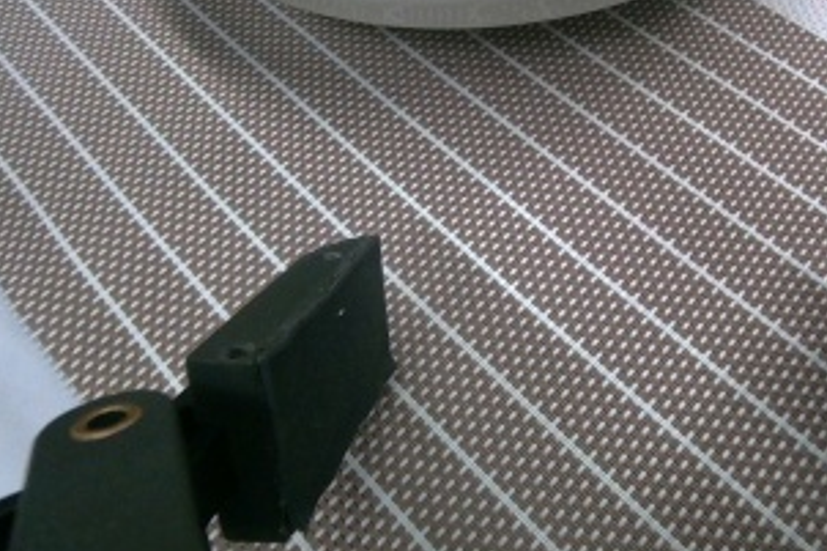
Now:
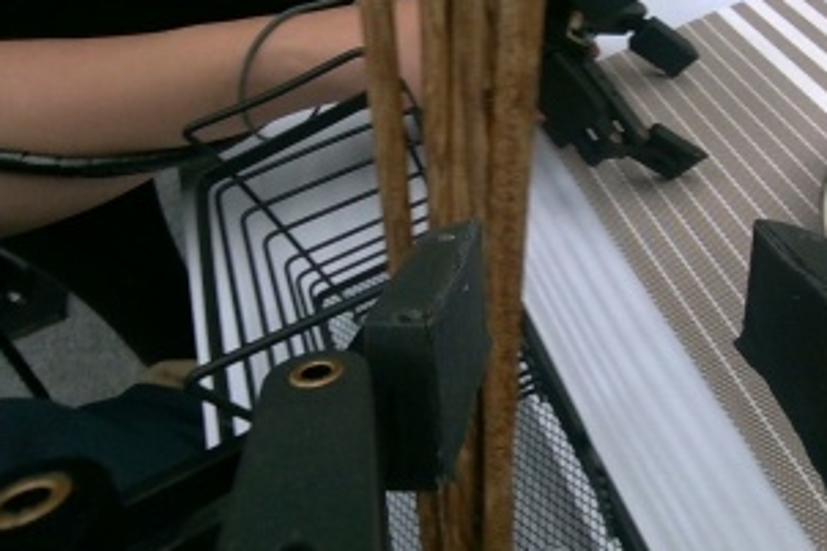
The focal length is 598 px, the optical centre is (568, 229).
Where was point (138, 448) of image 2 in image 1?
out of view
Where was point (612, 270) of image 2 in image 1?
out of view
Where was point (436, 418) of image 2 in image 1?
on the gripper
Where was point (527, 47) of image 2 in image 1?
moved
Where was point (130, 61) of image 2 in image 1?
out of view
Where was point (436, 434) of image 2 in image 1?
on the gripper
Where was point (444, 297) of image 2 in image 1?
on the gripper
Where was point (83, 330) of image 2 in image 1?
out of view
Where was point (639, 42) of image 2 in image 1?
out of view
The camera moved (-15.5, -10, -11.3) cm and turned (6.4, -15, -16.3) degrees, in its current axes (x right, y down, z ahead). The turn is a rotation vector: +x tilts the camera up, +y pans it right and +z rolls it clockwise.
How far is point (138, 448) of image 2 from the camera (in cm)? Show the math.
Same point in image 1: out of view, so can't triangulate
Estimated depth ≈ 29.0 cm
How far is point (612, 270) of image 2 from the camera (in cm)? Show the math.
Same point in image 1: out of view, so can't triangulate
Estimated depth ≈ 30.8 cm
